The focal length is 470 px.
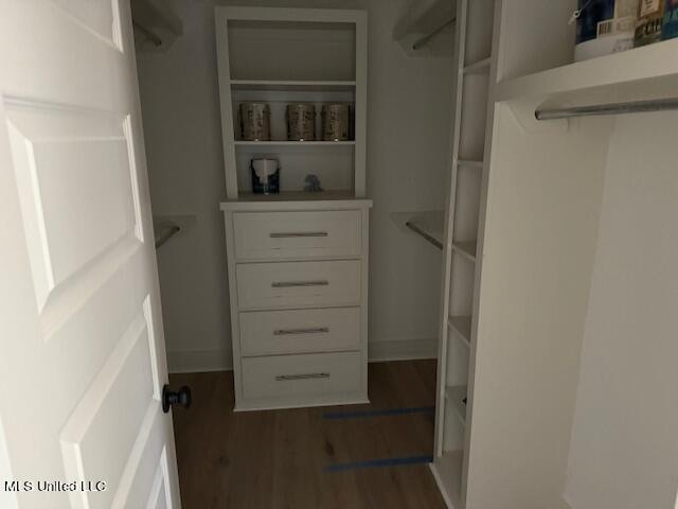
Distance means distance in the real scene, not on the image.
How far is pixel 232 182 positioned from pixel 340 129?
59 centimetres

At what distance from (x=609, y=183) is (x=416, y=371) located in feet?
5.57

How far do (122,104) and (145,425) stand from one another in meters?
0.58

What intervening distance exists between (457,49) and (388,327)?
1722mm

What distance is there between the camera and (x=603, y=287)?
1420mm

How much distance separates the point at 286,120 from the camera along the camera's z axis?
239 cm

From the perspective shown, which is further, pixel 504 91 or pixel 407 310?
pixel 407 310

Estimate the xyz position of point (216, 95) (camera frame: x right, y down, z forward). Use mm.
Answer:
(-625, -809, 2400)

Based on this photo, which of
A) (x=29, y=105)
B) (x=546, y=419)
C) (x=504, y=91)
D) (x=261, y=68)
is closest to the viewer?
(x=29, y=105)

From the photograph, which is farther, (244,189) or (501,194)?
(244,189)

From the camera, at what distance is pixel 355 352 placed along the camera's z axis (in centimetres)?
239

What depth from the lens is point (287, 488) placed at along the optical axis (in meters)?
1.88

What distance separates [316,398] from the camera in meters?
2.44

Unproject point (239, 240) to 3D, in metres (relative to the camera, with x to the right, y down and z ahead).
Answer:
(-0.46, -0.07, 2.16)

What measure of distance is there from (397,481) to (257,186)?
4.90ft

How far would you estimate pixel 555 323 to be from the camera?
1490 mm

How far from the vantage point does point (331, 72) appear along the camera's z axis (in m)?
2.43

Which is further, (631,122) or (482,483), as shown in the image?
(482,483)

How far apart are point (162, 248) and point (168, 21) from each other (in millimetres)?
1142

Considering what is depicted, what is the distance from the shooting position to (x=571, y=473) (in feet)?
5.34

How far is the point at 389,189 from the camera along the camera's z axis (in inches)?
103

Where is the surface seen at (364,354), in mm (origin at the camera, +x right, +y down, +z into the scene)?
(133, 512, 2402)

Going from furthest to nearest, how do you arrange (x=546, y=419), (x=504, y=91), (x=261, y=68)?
(x=261, y=68) > (x=546, y=419) > (x=504, y=91)
